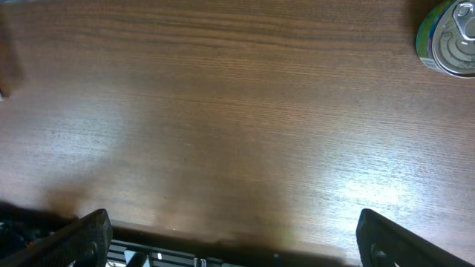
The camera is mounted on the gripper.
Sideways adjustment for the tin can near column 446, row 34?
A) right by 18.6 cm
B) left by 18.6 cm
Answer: A) right by 18.6 cm
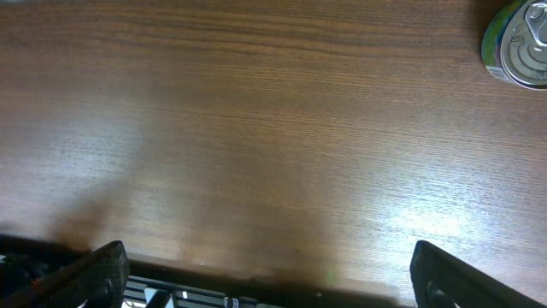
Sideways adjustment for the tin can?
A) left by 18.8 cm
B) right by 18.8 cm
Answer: B) right by 18.8 cm
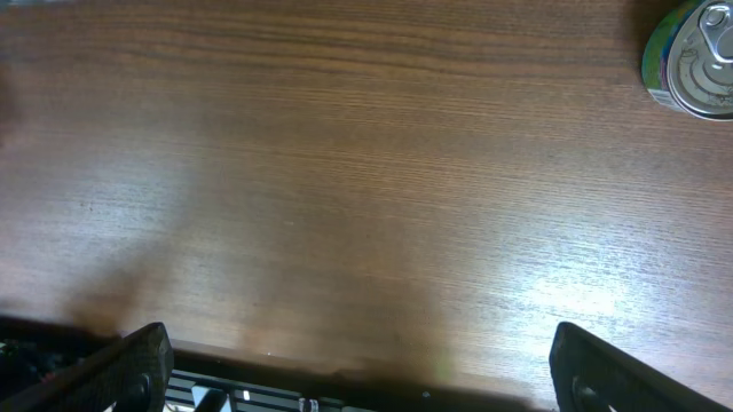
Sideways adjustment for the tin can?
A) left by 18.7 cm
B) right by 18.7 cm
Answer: B) right by 18.7 cm
